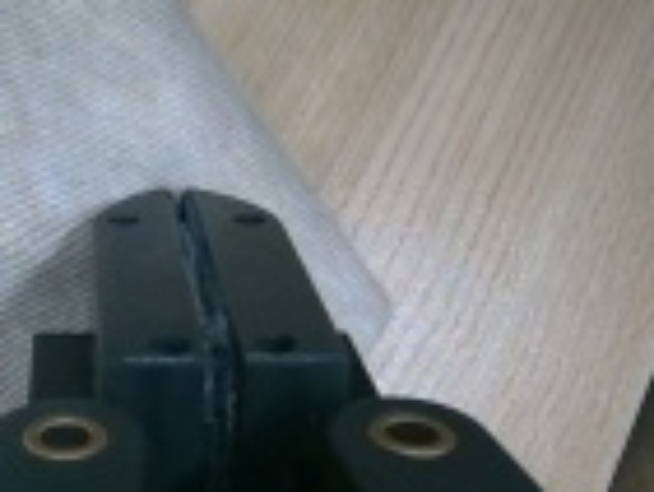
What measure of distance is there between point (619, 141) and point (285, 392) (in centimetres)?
10.2

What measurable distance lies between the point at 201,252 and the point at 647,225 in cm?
9.0

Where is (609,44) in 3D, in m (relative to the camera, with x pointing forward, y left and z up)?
(0.166, -0.041, 0.030)

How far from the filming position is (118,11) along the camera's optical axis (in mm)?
103

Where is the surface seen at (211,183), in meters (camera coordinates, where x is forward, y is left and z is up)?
(0.104, 0.012, 0.006)

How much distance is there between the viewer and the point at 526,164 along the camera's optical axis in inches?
6.06

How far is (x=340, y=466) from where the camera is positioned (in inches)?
2.67

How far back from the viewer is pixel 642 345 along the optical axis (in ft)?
0.51

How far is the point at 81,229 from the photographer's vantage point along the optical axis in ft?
0.30

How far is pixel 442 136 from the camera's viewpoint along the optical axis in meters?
0.15

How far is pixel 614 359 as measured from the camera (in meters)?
0.15

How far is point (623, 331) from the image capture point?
15.4cm

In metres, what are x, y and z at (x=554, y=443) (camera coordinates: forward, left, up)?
(0.144, -0.030, -0.027)

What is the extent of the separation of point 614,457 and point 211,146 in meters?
0.08

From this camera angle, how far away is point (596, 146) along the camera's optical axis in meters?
0.16

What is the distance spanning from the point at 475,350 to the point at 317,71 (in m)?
0.04
